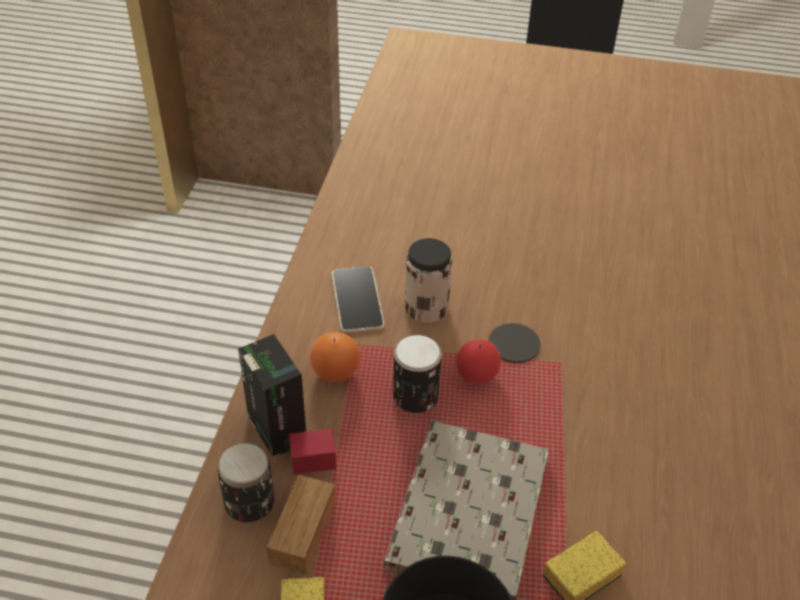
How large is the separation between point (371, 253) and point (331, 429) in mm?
449

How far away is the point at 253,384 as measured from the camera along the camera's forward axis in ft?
4.54

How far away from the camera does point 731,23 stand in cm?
424.0

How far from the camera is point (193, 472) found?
250.2 cm

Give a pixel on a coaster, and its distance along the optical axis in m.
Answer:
(515, 342), 1.624 m

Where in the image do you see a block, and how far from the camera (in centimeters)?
[312, 451], 140.7 centimeters

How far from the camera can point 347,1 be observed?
4309 millimetres

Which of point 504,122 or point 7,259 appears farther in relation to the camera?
point 7,259

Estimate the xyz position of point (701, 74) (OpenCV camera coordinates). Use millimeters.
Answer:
(713, -533, 2248)

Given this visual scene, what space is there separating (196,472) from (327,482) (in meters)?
1.23

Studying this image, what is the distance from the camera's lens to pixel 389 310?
1.68m

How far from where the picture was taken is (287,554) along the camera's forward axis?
128.9cm

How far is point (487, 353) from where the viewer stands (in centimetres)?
152.3

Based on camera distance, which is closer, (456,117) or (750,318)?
(750,318)

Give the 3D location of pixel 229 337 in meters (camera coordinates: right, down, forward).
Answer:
(-0.509, 0.112, 2.843)

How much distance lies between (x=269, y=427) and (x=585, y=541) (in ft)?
1.57

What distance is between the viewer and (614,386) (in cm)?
156.5

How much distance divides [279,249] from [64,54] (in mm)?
1544

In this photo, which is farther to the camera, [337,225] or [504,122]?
[504,122]
